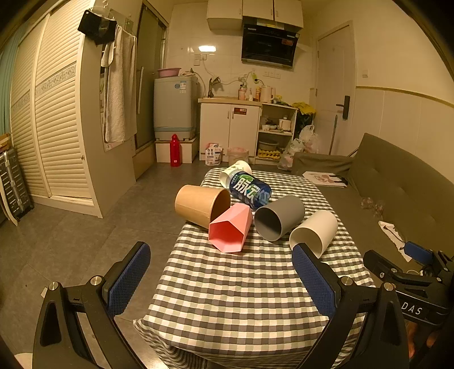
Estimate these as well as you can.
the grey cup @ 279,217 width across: 2.6 in
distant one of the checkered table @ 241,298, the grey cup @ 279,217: The grey cup
